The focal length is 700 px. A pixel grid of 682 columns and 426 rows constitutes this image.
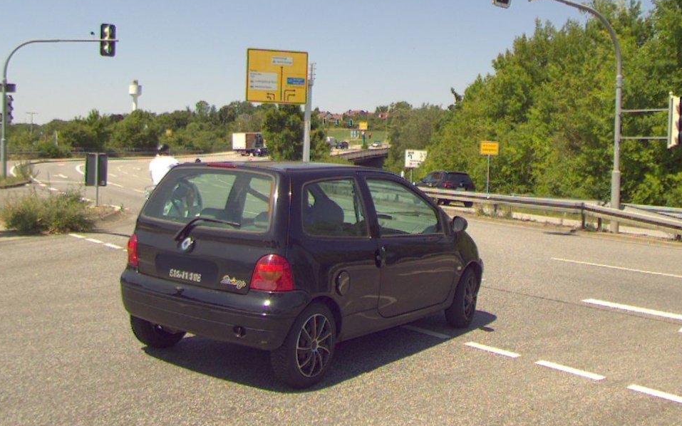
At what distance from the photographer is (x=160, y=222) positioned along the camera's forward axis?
4360mm

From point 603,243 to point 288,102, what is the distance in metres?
45.7

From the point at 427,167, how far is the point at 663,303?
1758 inches

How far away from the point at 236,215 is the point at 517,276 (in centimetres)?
601

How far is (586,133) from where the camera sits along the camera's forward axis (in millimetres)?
32526

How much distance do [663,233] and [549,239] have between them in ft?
14.1

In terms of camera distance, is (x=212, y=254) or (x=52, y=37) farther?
(x=52, y=37)

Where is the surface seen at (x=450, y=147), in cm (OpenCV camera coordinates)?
(677, -394, 4351)

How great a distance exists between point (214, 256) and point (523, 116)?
118ft

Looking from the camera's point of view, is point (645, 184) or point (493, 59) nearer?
point (645, 184)

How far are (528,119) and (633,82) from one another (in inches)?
427

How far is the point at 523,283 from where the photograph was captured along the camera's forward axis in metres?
8.63

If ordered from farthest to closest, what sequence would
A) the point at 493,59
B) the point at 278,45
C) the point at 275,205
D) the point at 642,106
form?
the point at 278,45 > the point at 493,59 > the point at 642,106 > the point at 275,205

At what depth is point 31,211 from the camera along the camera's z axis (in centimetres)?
1178

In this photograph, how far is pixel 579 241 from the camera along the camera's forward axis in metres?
14.8

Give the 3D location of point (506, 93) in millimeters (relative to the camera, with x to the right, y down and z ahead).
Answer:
(9773, -6815, 41301)

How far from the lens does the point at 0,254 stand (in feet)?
30.3

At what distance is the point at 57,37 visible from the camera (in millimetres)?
29663

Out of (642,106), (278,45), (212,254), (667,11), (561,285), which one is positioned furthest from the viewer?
(278,45)

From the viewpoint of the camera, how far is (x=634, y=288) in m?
8.86

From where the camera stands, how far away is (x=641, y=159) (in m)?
26.4

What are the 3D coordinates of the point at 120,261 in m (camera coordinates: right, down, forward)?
(-1.38, 0.29, 4.41)

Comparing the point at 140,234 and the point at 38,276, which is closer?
the point at 140,234
